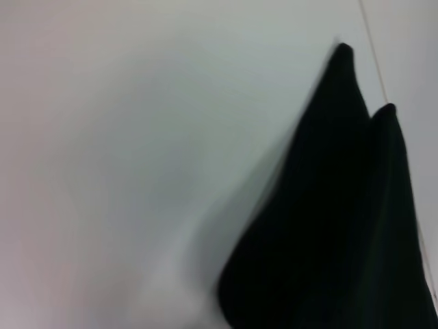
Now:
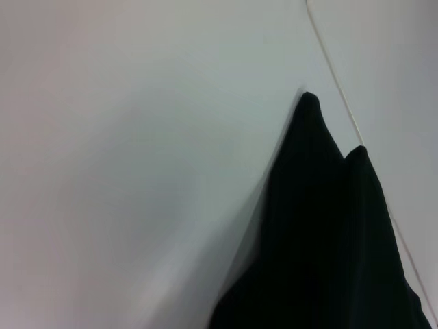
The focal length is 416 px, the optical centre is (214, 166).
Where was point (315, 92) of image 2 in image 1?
[351, 44]
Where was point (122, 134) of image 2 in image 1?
[170, 58]
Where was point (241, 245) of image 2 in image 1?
[267, 186]
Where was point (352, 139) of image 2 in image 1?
[380, 99]
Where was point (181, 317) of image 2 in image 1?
[209, 242]
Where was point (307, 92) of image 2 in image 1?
[343, 43]
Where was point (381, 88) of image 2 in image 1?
[412, 52]
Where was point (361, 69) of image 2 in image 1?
[395, 30]
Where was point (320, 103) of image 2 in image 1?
[355, 56]
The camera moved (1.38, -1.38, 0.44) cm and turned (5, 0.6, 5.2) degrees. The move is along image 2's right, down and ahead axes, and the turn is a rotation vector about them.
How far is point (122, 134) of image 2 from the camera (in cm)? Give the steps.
Match in image 1: (170, 58)
Lens distortion: small
Corrected for the turn = (170, 58) rotated by (-5, -0.6, -5.2) degrees = (159, 100)
Parallax in x = 159 - 122 = 37 px
Pixels from centre = 159 - 214 = -55 px
Depth = (focal length * move right - pixels from centre * move ahead) / parallax = (416 * 1.38 - (-55) * 0.44) / 37 = (574.08 - (-24.2)) / 37 = 598.28 / 37 = 16.2 cm
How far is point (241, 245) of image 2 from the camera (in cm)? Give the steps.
Match in image 1: (267, 186)
Lens distortion: small
Corrected for the turn = (267, 186) rotated by (-5, -0.6, -5.2) degrees = (266, 218)
Parallax in y = 218 - 245 = -27 px
Pixels from centre = 218 - 166 = 52 px
Depth = (focal length * move down - pixels from centre * move ahead) / parallax = (416 * (-1.38) - 52 * 0.44) / (-27) = (-574.08 - 22.88) / (-27) = -596.96 / (-27) = 22.1 cm
